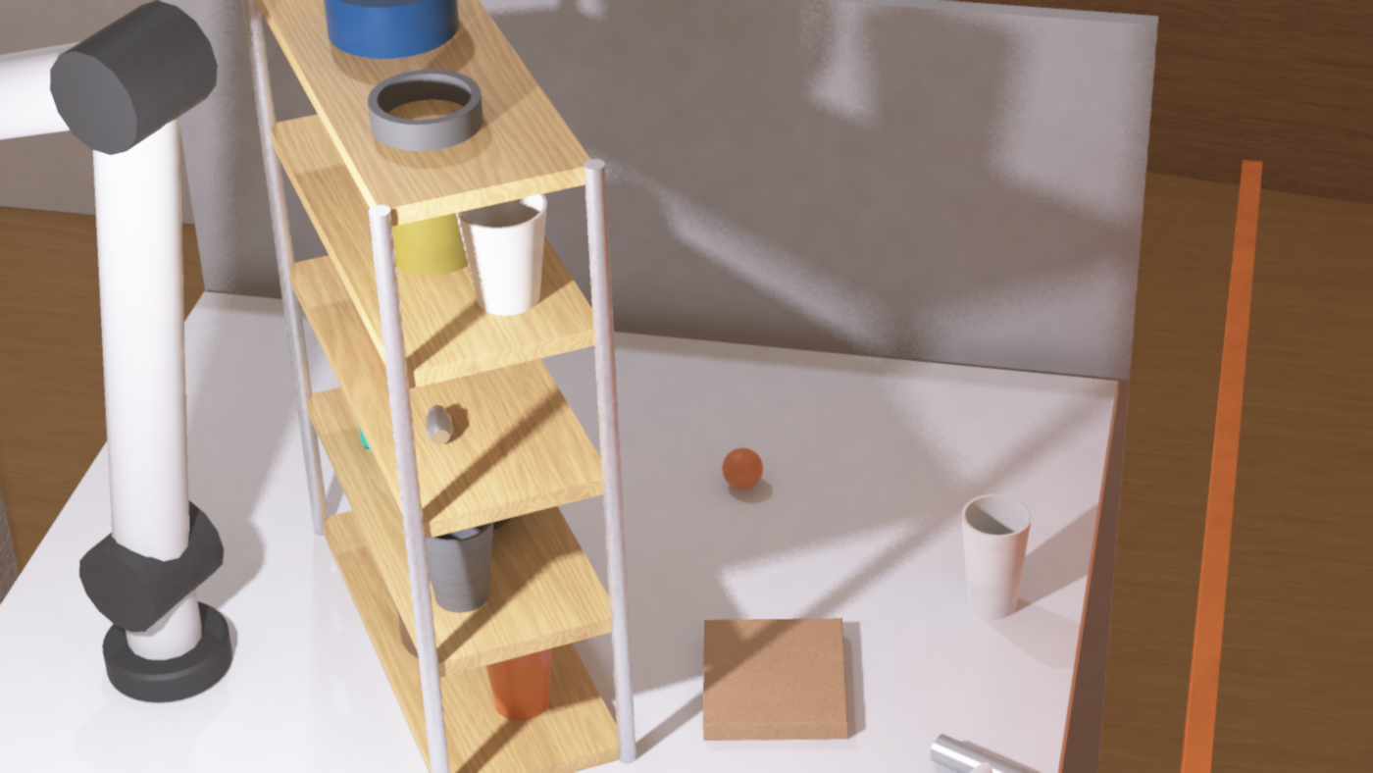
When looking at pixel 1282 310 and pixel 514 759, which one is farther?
pixel 1282 310

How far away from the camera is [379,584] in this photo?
269.7 cm

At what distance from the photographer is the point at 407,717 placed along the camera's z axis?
2542mm

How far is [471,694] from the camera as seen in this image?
100.79 inches

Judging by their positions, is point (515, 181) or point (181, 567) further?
point (181, 567)

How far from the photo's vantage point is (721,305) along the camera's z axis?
120.54 inches

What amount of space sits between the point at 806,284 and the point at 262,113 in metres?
0.747

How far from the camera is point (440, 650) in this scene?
2.376 metres

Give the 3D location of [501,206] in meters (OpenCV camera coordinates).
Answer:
(-0.153, -0.149, 2.257)

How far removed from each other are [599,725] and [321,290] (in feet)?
1.589

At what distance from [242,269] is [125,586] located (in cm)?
73.5

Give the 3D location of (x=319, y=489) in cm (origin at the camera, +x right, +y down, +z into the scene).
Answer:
(-37.1, 10.5, 275.7)

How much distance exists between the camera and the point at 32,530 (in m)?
4.286

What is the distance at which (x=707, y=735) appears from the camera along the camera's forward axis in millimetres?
2517

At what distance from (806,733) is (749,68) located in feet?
2.465

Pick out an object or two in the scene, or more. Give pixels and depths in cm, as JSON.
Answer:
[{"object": "box", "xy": [774, 680], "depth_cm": 255.6}, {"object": "ball", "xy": [742, 468], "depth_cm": 280.6}]

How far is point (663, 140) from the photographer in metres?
2.954

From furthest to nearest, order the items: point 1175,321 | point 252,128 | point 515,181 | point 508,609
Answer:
point 1175,321 > point 252,128 > point 508,609 > point 515,181
